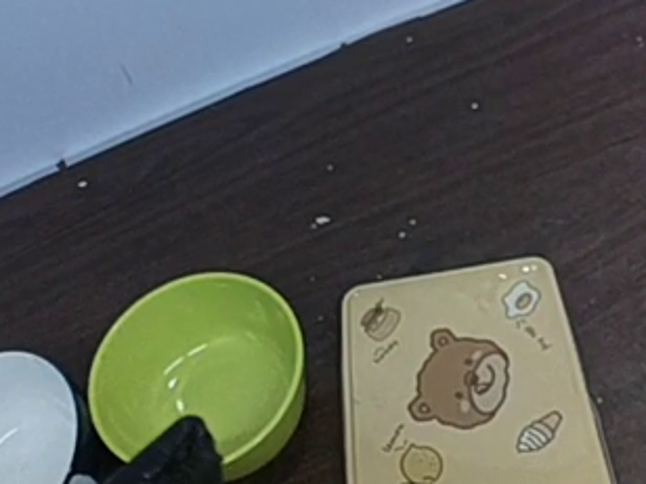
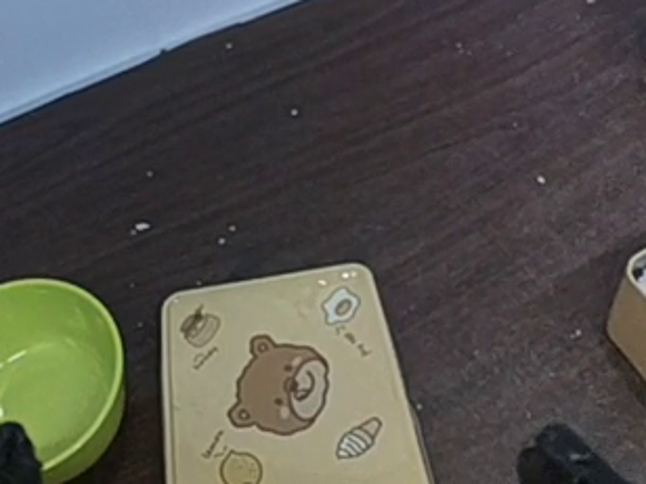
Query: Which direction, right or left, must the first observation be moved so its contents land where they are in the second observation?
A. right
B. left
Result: B. left
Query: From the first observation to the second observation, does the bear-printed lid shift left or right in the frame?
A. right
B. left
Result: B. left
